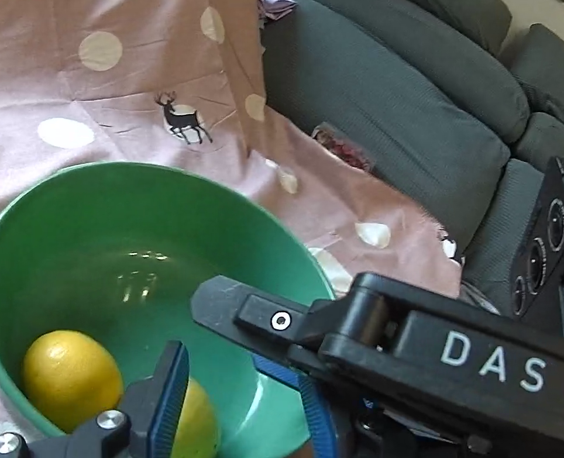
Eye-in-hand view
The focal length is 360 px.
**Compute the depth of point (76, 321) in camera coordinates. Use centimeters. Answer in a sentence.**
From the lens, point (76, 321) is about 18.7 cm away.

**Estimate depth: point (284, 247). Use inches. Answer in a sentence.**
The camera is separated from point (284, 247) by 9.8 in.

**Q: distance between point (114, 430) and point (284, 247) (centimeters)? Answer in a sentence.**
The real-world distance between point (114, 430) and point (284, 247) is approximately 19.0 cm.

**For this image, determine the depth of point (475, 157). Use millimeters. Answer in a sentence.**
Point (475, 157) has a depth from the camera of 654 mm.

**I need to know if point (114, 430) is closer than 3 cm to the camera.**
no

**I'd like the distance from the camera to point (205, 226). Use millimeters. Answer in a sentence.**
Point (205, 226) is at a depth of 259 mm.

